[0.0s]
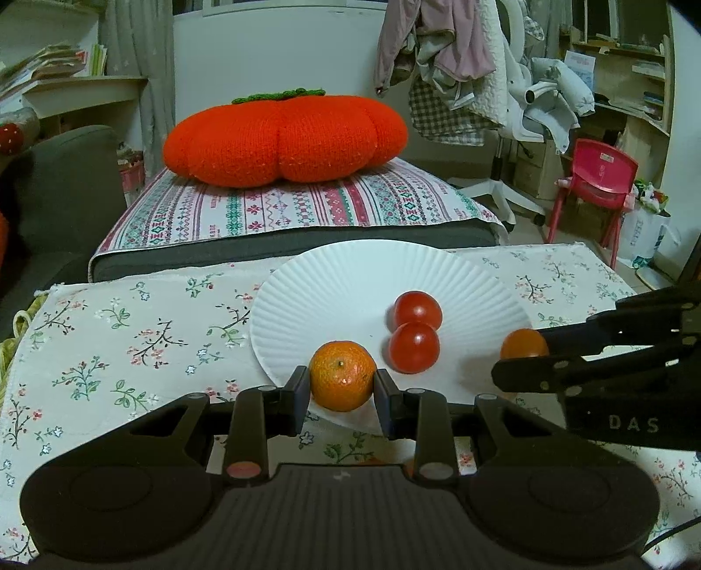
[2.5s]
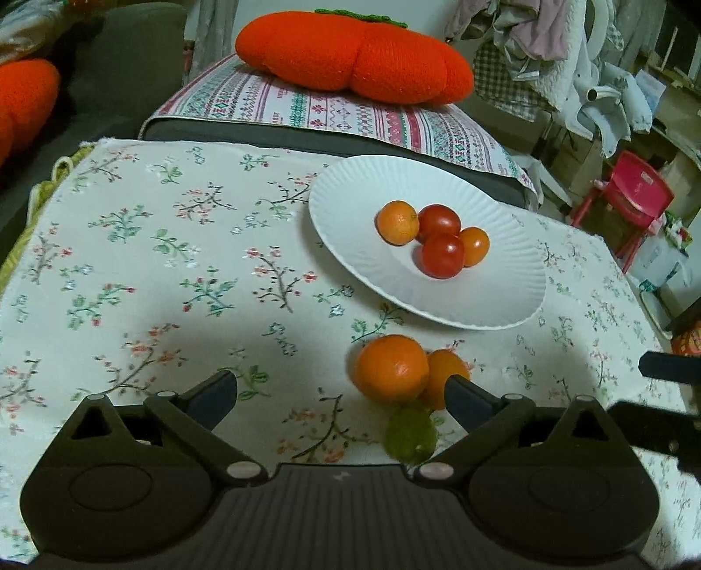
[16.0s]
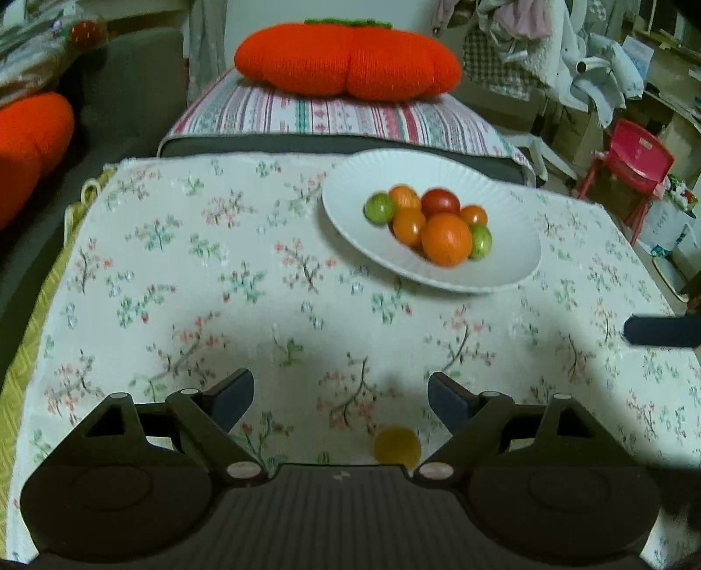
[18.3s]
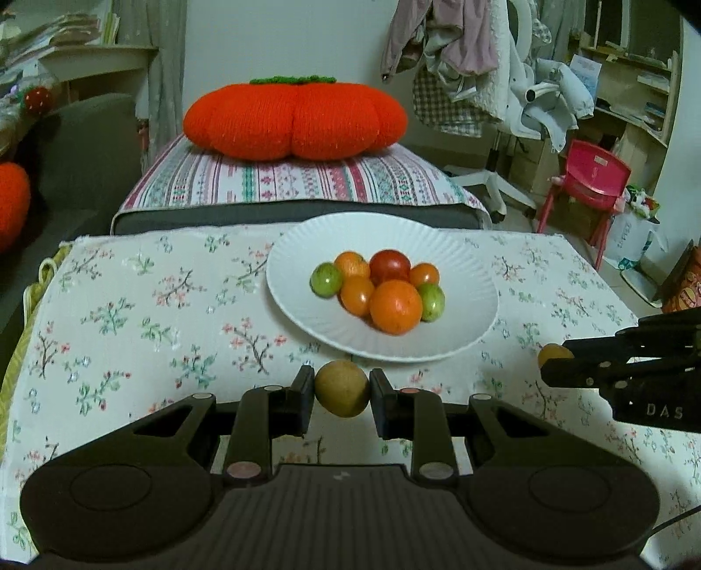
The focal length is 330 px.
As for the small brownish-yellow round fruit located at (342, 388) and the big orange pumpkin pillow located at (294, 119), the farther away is the big orange pumpkin pillow.
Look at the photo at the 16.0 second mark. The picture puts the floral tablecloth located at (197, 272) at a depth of 0.250 metres.
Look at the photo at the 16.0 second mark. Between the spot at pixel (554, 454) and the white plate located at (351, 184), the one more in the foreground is the spot at pixel (554, 454).
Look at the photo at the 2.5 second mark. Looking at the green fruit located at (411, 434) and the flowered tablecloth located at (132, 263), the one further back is the flowered tablecloth.
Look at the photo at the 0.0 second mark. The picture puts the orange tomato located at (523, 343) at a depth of 0.158 metres.
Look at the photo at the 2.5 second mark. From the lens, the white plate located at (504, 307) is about 0.223 metres away.
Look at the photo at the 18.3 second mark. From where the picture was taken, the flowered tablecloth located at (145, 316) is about 0.263 metres away.
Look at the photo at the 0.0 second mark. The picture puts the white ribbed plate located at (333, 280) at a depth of 0.289 metres.
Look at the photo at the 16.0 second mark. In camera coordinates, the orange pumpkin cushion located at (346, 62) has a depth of 0.337 metres.
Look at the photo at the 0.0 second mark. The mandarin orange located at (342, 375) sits 0.146 metres from the camera.
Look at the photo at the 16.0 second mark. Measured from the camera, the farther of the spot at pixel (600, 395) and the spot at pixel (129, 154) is the spot at pixel (129, 154).
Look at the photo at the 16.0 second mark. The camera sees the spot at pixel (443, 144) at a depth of 0.405 metres.
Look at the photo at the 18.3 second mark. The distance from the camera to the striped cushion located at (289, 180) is 0.413 metres.
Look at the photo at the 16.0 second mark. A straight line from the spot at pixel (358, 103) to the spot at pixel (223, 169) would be 0.221 metres long.
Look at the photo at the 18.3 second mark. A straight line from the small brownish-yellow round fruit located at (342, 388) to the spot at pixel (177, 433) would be 0.084 metres long.
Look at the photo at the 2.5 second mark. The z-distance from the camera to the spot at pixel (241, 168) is 0.301 metres.
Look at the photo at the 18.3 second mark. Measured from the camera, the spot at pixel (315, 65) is 1.455 metres away.
